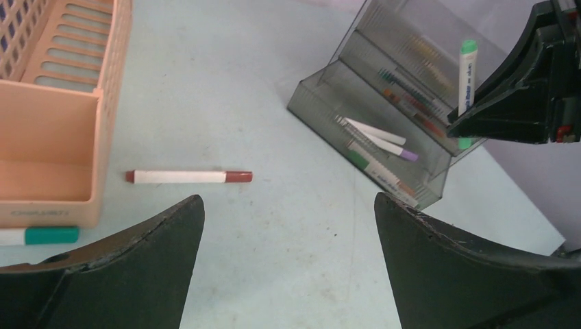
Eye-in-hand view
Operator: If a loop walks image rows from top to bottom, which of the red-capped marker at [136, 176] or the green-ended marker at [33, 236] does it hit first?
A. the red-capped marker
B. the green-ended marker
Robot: A
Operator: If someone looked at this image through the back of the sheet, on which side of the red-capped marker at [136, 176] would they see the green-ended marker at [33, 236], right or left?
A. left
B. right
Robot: B
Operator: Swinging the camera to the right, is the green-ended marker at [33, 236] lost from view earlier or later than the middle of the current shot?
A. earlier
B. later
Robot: A
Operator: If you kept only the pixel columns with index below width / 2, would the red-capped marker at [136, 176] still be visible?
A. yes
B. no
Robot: A
